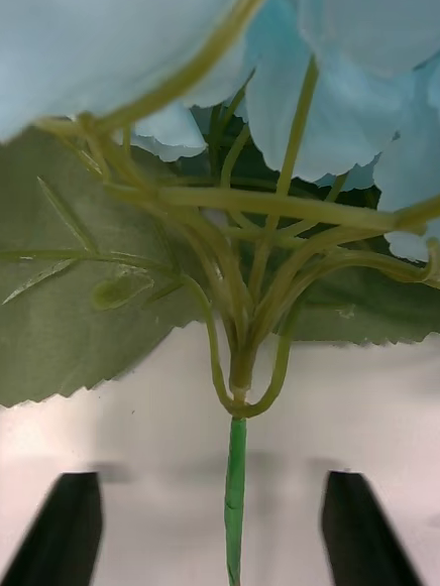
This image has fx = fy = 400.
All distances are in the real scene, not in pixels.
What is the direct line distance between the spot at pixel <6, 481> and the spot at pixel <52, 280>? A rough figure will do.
6 centimeters
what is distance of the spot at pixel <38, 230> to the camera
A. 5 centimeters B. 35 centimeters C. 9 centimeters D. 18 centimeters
C.
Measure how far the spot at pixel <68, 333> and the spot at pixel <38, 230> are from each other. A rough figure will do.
3 centimeters
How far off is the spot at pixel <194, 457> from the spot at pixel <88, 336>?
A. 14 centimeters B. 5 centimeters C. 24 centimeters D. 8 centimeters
B.
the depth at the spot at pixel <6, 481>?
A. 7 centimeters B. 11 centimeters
B.
